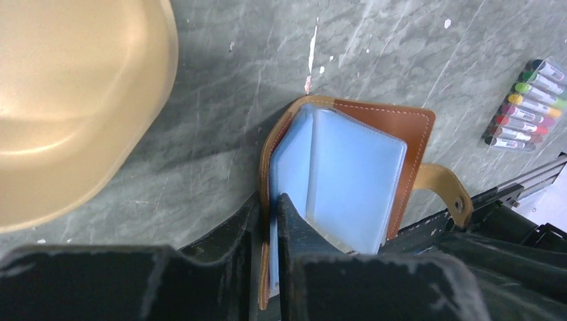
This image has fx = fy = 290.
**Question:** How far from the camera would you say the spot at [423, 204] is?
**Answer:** 0.344 m.

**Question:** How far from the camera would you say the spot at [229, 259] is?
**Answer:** 0.065 m.

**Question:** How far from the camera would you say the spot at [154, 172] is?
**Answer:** 0.154 m.

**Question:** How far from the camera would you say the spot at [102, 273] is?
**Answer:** 0.032 m.

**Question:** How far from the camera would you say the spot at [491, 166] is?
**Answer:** 0.395 m.

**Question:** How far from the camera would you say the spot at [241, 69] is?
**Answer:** 0.150 m.

